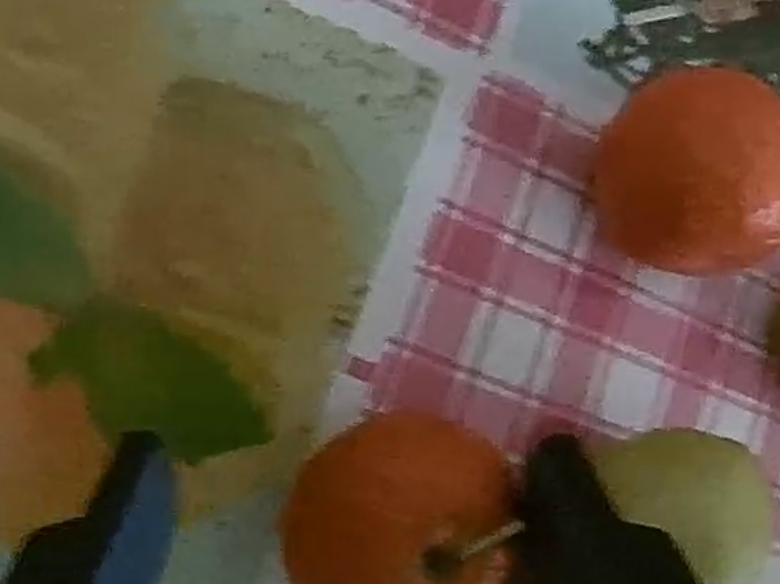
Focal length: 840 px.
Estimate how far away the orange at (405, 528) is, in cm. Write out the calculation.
Physical size: about 2.9 cm
Opposite edges: (281, 522), (490, 533)
Size in the image = sqrt((490 - 281)^2 + (533 - 522)^2) = 209 px
Distance from the camera = focal length * physical size / size in the image = 840 * 2.9 / 209 = 11.7 cm
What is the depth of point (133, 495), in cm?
9.9
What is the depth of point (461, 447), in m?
0.117
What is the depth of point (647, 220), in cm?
13.2
